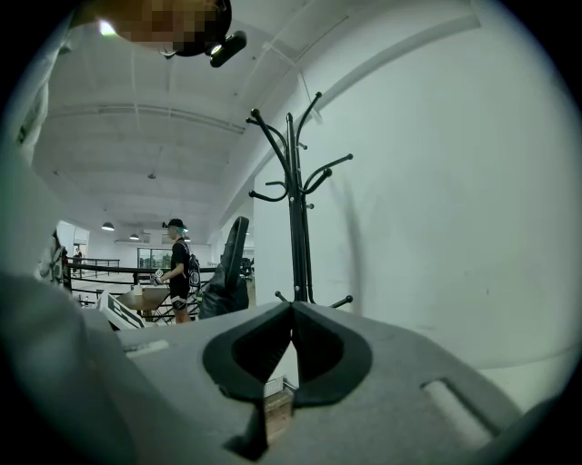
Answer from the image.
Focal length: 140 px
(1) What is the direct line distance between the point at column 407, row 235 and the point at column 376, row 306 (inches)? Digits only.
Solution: 11.6
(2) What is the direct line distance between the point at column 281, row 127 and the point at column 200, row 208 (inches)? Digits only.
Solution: 210.0
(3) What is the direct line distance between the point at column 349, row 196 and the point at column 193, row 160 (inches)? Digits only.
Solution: 163.6
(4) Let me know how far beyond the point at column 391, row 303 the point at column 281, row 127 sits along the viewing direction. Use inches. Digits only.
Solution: 29.1
